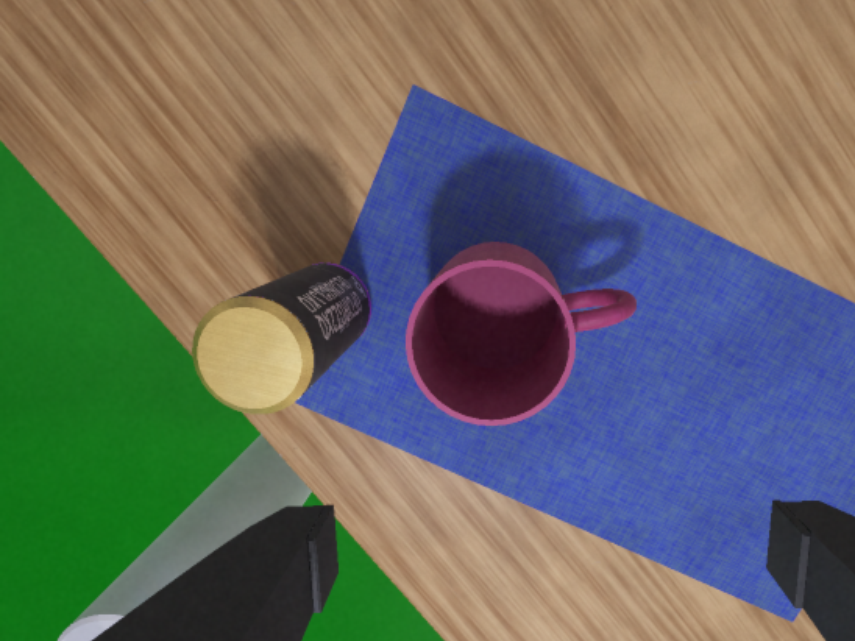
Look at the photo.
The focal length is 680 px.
Suppose you drive the end effector forward by 20 centimetres. Would you still come up short of the mug? Answer yes or no.
yes

Suppose you drive the end effector forward by 29 centimetres. Would you still come up short of the can? Answer yes or no.
no

Suppose you drive the end effector forward by 20 centimetres. Would you still come up short of the spot at pixel [748, 314]? Answer yes or no.
yes

